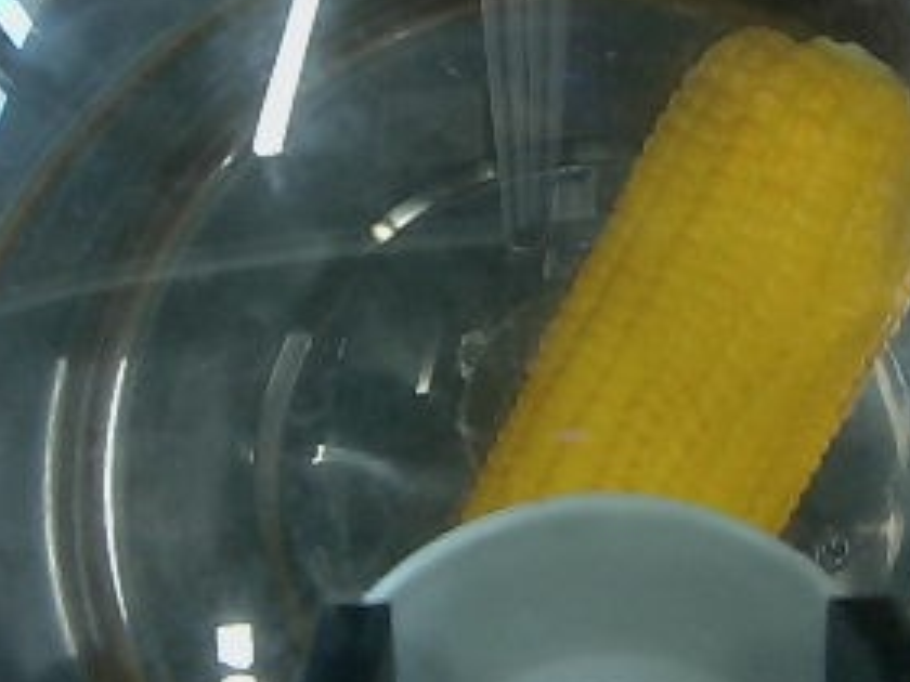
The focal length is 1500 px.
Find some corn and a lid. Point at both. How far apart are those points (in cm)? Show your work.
Corn: at (758, 261), depth ≈ 23.5 cm
Lid: at (121, 332), depth ≈ 25.3 cm
Difference in the image plane ≈ 10.5 cm
Depth difference = 25.3 − 23.5 = 1.8 cm
Straight-line distance = √(difference in the image plane² + depth difference²) = √(10.5² + 1.8²) = 10.7 cm
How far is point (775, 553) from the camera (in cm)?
15.5
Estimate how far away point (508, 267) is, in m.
0.294
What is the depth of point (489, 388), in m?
0.294
